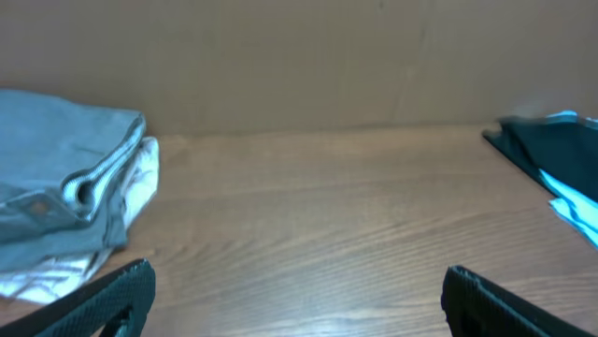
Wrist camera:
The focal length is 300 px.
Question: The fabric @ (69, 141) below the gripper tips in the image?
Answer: no

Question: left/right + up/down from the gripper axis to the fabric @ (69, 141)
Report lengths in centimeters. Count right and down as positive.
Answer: -30.2, 6.9

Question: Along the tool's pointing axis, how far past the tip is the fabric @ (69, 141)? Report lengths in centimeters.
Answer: 29.8

